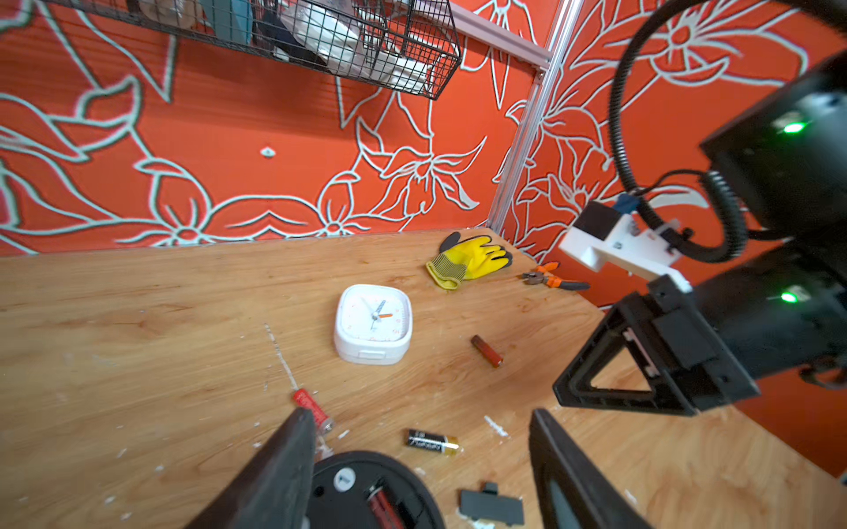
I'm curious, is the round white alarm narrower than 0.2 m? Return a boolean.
true

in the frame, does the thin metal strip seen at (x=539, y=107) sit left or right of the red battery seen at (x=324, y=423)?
right

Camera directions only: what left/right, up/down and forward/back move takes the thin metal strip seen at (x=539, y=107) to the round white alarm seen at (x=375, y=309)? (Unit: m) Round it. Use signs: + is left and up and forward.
(0.34, -0.40, -0.35)

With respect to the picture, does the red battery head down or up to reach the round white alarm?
up

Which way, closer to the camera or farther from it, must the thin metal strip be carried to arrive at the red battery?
closer

